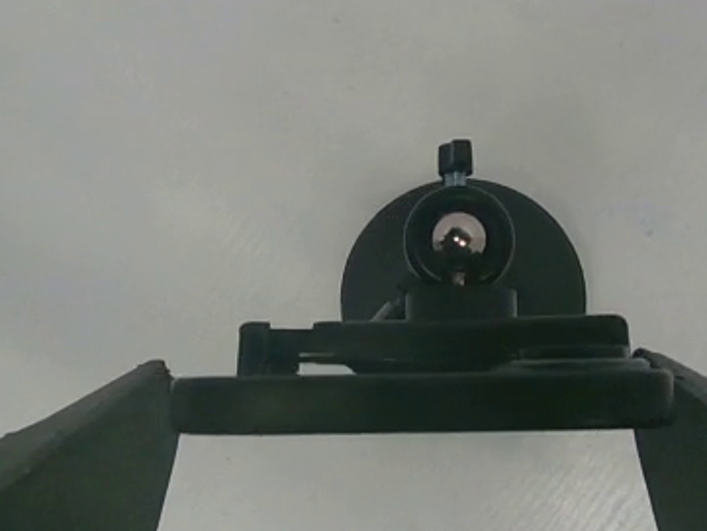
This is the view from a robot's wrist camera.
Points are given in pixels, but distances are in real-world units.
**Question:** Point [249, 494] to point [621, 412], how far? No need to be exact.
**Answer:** Around 26 cm, point to point.

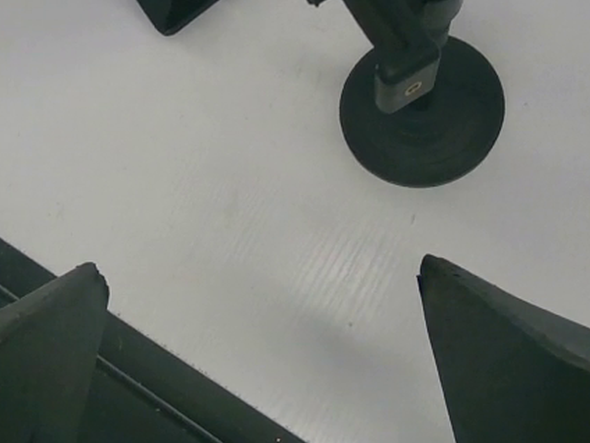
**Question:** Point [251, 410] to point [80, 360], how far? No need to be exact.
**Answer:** Around 27 cm, point to point.

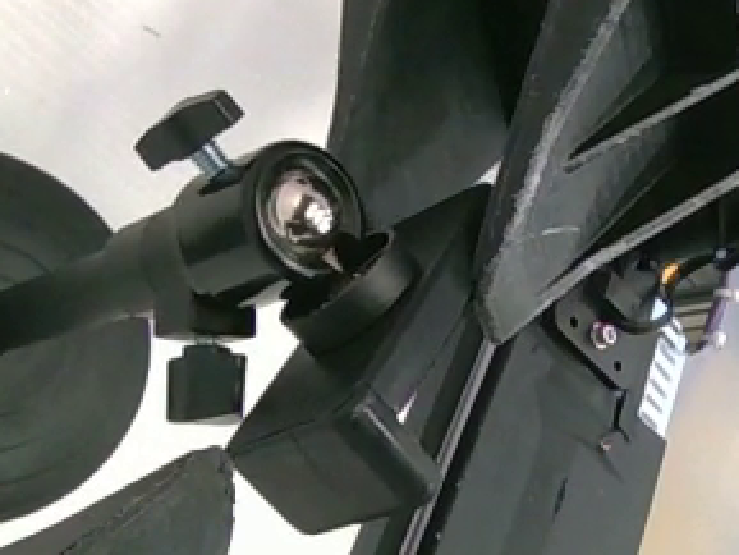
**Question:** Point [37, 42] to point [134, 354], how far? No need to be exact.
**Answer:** Around 10 cm, point to point.

